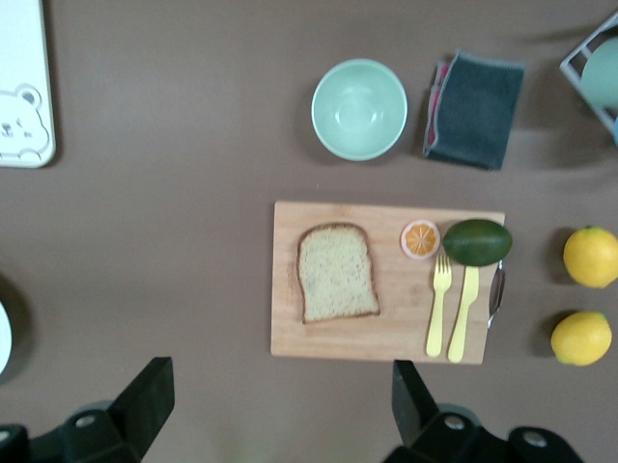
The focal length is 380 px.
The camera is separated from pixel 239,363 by 594 mm.
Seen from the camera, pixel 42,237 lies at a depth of 560 mm.
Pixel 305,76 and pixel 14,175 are 447 mm apart.
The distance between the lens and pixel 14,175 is 543 mm.
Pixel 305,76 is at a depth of 512 mm.
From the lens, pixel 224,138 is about 529 mm away.
